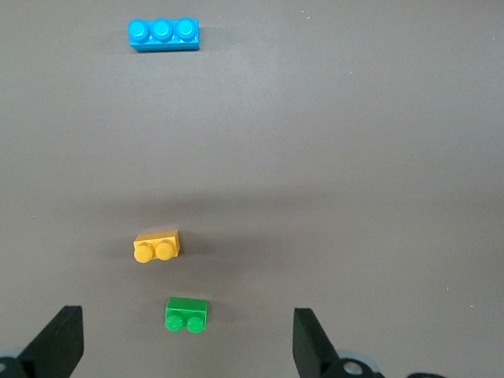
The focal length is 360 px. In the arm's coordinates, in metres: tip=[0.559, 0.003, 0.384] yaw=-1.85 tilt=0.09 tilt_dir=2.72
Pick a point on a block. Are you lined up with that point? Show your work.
Block: pixel (161, 34)
Spot straight below the gripper: (209, 175)
Offset right in the picture ≈ -0.057 m
Offset up in the picture ≈ 0.197 m
Picture right, in the arm's axes = (cos(yaw), sin(yaw)) = (cos(-1.85), sin(-1.85)) = (-0.276, -0.961)
Picture up, in the arm's axes = (-sin(yaw), cos(yaw)) = (0.961, -0.276)
Move = offset right · picture right + offset up · picture up = -0.057 · (-0.276, -0.961) + 0.197 · (0.961, -0.276) = (0.205, 0.000) m
New position = tip + move = (0.559, 0.003) + (0.205, 0.000) = (0.764, 0.003) m
Distance to move = √(0.205² + 0.000²) = 0.205 m
Lined up (within 0.02 m)? 0.205 ≥ 0.02, so no
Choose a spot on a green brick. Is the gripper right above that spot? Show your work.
Green brick: pixel (184, 312)
Spot straight below the gripper: (209, 175)
Offset right in the picture ≈ -0.041 m
Offset up in the picture ≈ -0.201 m
Picture right, in the arm's axes = (cos(yaw), sin(yaw)) = (cos(-1.85), sin(-1.85)) = (-0.276, -0.961)
Picture up, in the arm's axes = (-sin(yaw), cos(yaw)) = (0.961, -0.276)
Move = offset right · picture right + offset up · picture up = -0.041 · (-0.276, -0.961) + (-0.201) · (0.961, -0.276) = (-0.182, 0.095) m
New position = tip + move = (0.559, 0.003) + (-0.182, 0.095) = (0.377, 0.098) m
Distance to move = √((-0.182)² + 0.095²) = 0.205 m
Lined up (within 0.02 m)? 0.205 ≥ 0.02, so no
